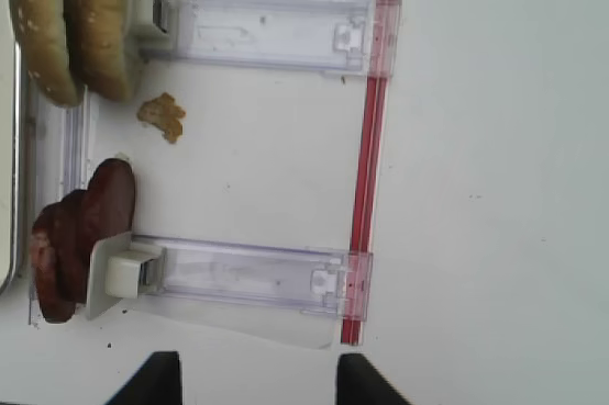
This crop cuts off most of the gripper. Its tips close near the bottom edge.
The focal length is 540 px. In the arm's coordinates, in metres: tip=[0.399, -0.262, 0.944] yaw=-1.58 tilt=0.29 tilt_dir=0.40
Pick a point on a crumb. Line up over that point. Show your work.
Crumb: pixel (161, 112)
Where the gripper would land: (295, 268)
Error right in the picture ≈ -0.075 m
Error up in the picture ≈ 0.085 m
Picture right, in the arm's axes = (cos(yaw), sin(yaw)) = (cos(-1.58), sin(-1.58)) = (-0.009, -1.000)
Picture up, in the arm's axes = (-sin(yaw), cos(yaw)) = (1.000, -0.009)
Move = error right * picture right + error up * picture up = -0.075 * (-0.009, -1.000) + 0.085 * (1.000, -0.009) = (0.086, 0.074) m
New position = tip + move = (0.399, -0.262) + (0.086, 0.074) = (0.485, -0.188) m
Length of the move = sqrt(0.086^2 + 0.074^2) = 0.113 m
Lined up already (within 0.02 m)? 0.113 >= 0.02, so no
